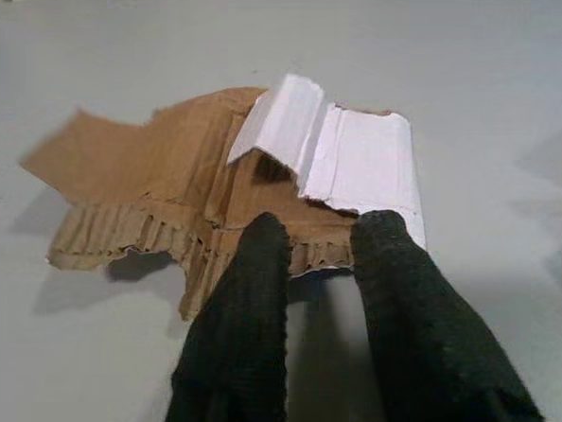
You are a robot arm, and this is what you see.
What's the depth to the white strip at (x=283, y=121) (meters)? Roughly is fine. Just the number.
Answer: 0.14
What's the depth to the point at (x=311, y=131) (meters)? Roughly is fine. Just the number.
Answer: 0.14
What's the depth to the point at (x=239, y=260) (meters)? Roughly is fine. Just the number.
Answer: 0.08
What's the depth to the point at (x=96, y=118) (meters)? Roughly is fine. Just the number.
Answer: 0.17
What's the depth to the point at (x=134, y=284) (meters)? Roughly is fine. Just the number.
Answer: 0.11
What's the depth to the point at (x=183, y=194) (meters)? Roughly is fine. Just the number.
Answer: 0.12
